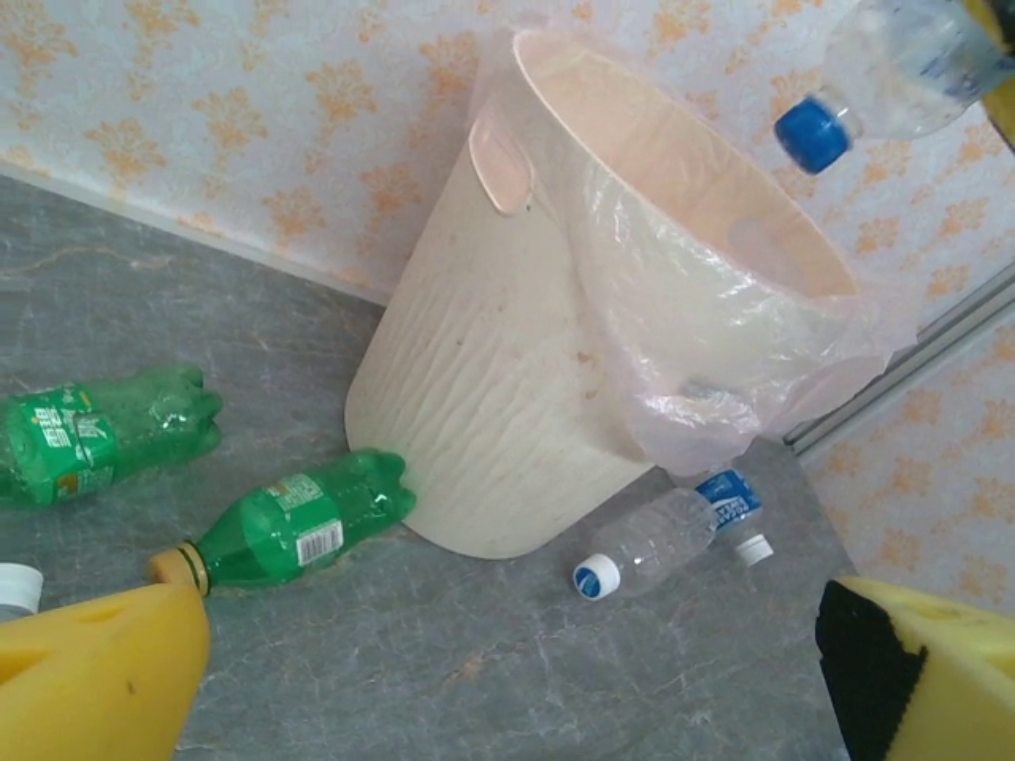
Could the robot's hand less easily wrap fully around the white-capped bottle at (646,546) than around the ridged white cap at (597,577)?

Yes.

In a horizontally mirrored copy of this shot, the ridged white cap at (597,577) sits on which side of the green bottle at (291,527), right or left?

Left.

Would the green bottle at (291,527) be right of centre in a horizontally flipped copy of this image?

Yes.

